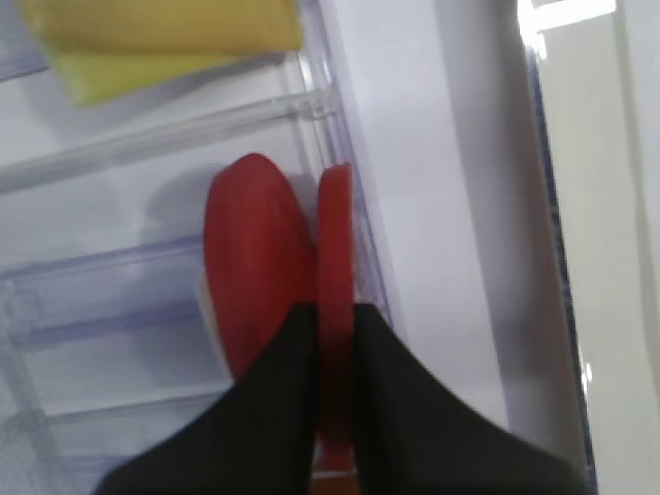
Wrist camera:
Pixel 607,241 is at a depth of 17.1 cm.
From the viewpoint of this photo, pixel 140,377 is 22.0 cm away.
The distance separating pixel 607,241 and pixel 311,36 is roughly 12.1 cm.
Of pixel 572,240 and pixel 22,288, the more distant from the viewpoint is pixel 22,288.
